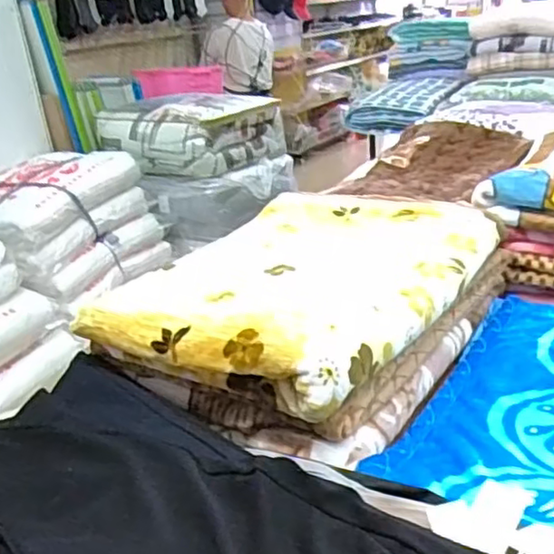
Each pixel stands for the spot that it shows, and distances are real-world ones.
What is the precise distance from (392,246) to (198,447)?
584 millimetres

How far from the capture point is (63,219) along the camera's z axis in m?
2.03

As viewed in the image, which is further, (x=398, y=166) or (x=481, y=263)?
(x=398, y=166)

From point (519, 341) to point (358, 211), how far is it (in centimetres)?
43.3

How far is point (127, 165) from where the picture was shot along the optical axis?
2246 mm

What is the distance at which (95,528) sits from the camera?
0.59 m

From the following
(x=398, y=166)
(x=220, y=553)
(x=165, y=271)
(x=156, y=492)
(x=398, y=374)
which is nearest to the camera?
(x=220, y=553)

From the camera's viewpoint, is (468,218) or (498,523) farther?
(468,218)

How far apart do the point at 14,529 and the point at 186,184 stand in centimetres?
185.5

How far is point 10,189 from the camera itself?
208.6cm

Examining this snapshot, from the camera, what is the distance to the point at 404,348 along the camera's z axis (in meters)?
0.96

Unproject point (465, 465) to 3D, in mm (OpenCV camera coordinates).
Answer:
(253, 253, 854)

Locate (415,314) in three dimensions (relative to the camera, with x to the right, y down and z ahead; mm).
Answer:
(208, 56, 962)

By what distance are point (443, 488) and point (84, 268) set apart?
5.111 feet

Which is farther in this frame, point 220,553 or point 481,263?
point 481,263

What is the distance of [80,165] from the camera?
2174 mm

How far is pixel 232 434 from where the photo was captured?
903 millimetres

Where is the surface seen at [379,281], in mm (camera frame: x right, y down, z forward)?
(165, 7, 1037)

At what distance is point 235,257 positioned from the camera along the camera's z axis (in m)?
1.20

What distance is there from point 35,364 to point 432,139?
1.37m

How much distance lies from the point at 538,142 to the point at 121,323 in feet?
4.59

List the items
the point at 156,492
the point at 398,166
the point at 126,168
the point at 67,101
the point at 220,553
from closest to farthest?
the point at 220,553
the point at 156,492
the point at 398,166
the point at 126,168
the point at 67,101

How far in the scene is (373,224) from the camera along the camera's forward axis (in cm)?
131.1
